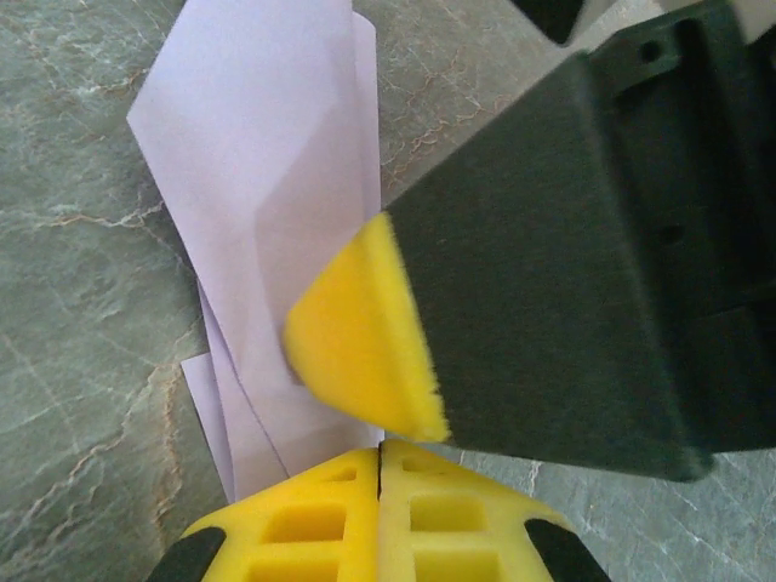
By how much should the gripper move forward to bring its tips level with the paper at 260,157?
1.7 in
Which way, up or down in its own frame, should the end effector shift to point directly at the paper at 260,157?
up
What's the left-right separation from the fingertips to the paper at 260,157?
left 1.2 in
